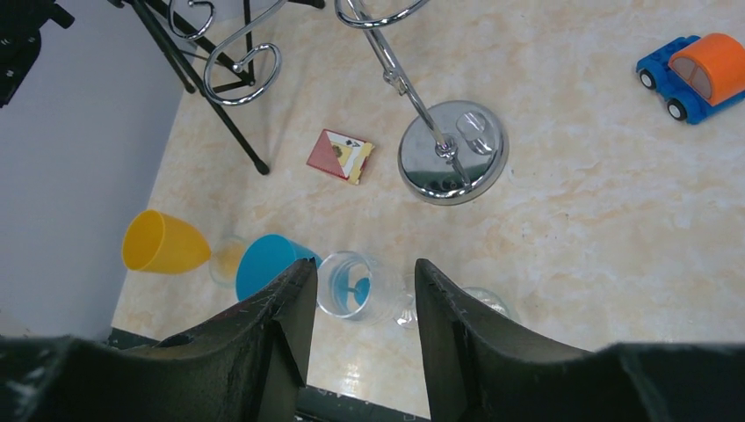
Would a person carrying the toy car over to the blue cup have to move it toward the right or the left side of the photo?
Left.
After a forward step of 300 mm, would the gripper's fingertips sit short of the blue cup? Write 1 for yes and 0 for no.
0
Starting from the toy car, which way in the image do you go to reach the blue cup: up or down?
Down.
